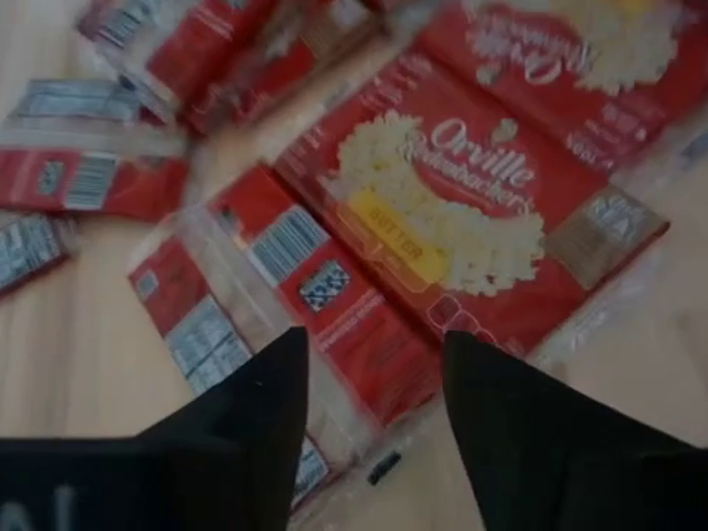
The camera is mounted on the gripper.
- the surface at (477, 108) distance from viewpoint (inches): 9.3
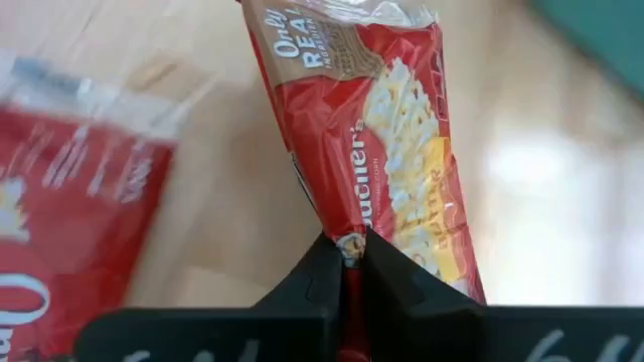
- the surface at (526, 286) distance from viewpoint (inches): 7.3
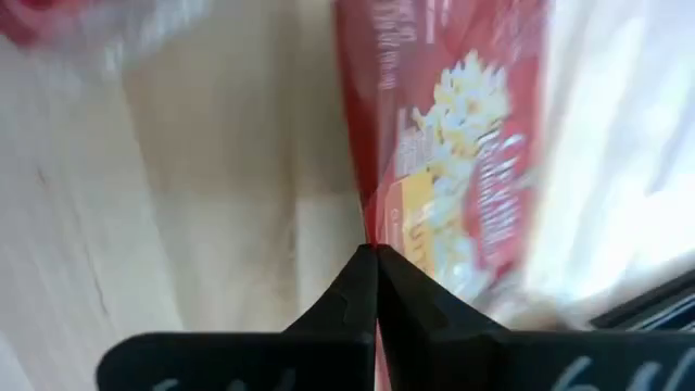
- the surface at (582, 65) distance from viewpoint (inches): 6.5
